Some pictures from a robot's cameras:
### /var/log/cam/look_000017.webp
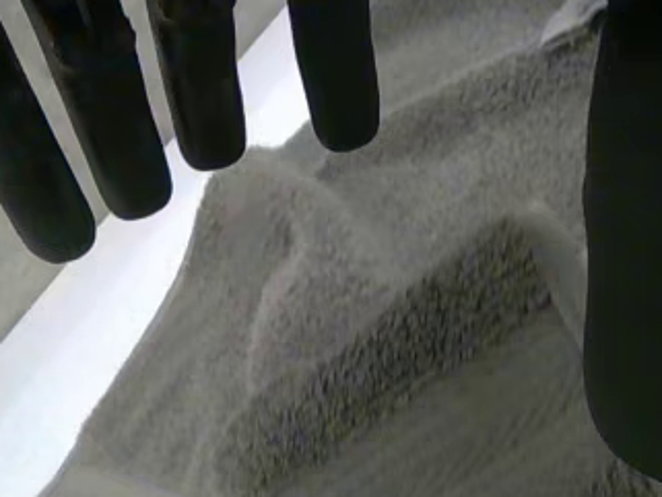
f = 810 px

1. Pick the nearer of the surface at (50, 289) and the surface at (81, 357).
surface at (81, 357)
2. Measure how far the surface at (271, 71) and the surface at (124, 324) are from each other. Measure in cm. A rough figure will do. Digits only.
27
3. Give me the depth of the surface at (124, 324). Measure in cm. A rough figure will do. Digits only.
56
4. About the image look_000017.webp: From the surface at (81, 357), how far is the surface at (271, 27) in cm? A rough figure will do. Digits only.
40
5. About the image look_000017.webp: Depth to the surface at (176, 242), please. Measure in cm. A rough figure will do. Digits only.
59
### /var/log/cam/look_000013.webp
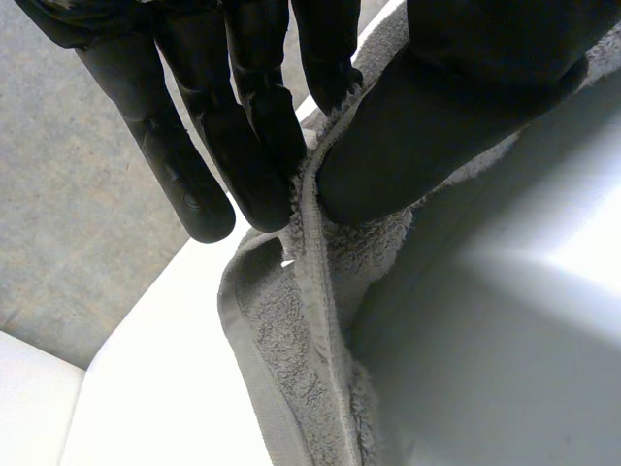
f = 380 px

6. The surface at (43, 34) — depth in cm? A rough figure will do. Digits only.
55
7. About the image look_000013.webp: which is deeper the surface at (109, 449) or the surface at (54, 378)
surface at (54, 378)
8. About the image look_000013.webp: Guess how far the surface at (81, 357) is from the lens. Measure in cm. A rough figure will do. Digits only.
64
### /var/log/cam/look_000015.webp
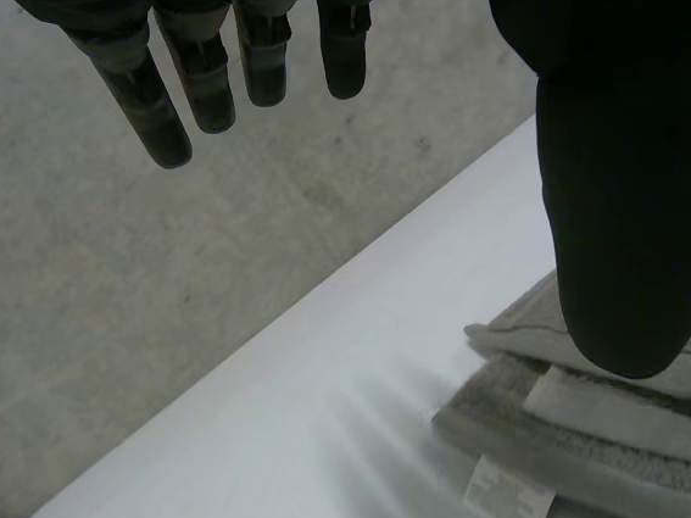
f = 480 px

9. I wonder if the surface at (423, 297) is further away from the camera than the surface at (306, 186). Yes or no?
No.
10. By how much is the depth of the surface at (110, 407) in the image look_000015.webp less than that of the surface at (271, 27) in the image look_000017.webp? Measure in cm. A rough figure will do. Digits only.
17
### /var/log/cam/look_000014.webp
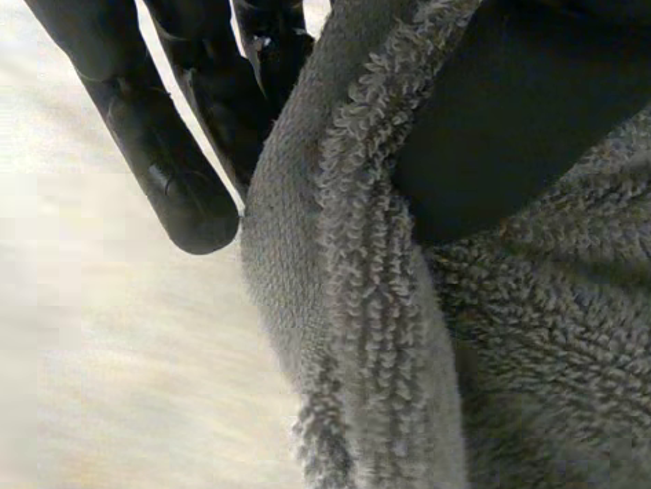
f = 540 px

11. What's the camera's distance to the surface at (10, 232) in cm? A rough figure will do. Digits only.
58
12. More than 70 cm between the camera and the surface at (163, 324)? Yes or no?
No.
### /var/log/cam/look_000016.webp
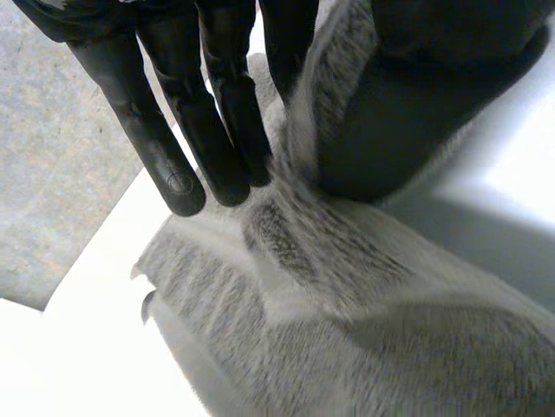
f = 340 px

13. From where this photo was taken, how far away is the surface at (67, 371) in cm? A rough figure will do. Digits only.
47
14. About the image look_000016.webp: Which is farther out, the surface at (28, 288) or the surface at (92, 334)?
surface at (28, 288)
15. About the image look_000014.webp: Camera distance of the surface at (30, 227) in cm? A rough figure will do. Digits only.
58
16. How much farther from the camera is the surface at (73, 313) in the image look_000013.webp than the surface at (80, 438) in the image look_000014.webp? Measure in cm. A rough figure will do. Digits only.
10
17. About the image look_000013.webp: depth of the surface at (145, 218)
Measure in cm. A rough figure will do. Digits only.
64
